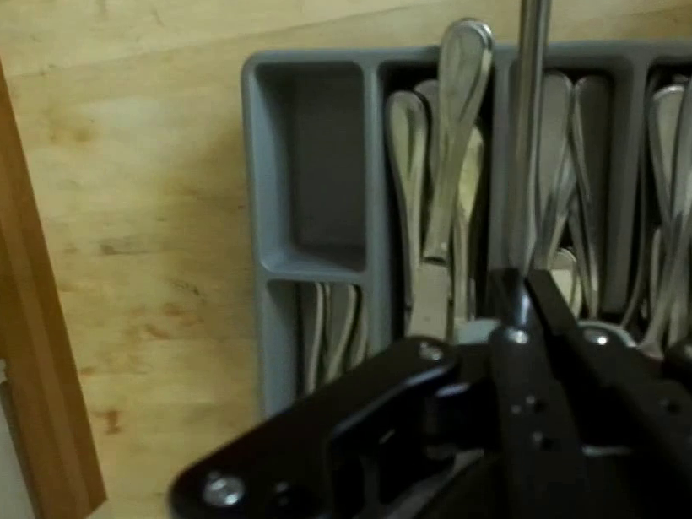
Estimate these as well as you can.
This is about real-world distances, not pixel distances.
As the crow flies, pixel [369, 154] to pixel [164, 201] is 6.3 inches.
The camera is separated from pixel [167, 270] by 16.5 inches.
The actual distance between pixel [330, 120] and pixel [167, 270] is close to 6.0 inches.
